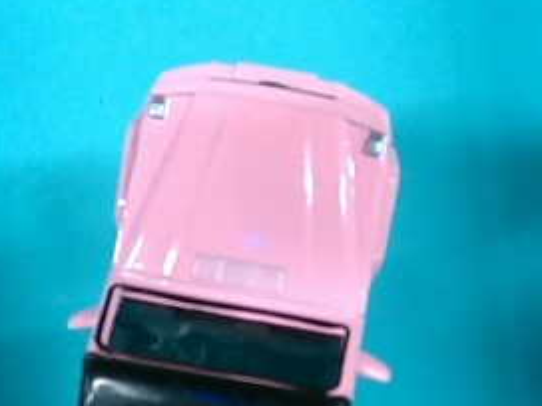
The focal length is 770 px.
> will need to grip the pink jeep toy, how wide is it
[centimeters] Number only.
4.6
